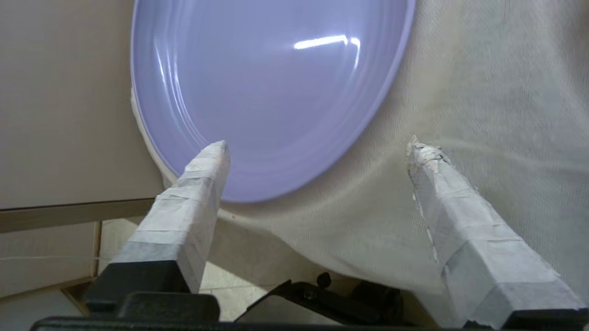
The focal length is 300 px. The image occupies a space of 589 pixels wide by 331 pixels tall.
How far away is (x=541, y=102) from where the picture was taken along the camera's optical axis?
3.99 inches

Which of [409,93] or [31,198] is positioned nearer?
[409,93]

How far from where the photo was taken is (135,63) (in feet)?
0.705

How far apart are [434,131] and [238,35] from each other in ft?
0.435

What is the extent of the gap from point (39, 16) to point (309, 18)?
0.193 m

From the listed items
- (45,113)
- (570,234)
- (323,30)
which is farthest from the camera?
(45,113)

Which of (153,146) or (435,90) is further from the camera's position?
(153,146)

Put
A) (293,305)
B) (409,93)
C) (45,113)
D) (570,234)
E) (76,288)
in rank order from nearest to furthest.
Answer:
(570,234)
(409,93)
(45,113)
(293,305)
(76,288)

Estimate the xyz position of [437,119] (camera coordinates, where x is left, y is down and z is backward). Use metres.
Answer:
(-0.060, -0.020, -0.126)

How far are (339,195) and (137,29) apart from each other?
191 mm

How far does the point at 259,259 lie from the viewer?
2.772ft

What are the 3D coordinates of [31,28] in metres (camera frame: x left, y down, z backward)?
(0.183, -0.095, -0.200)

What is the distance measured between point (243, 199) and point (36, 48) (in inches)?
7.24

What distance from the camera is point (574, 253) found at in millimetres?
103

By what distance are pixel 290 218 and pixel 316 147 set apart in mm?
45

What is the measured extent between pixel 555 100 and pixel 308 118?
10.7cm

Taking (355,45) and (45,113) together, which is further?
(45,113)

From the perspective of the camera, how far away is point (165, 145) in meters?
0.212

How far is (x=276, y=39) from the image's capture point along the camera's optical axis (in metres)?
0.172

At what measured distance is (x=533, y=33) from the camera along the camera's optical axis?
102 mm

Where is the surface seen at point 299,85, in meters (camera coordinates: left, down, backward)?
(-0.002, -0.046, -0.168)

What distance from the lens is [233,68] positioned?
0.629ft

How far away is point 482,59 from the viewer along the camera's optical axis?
0.371 ft
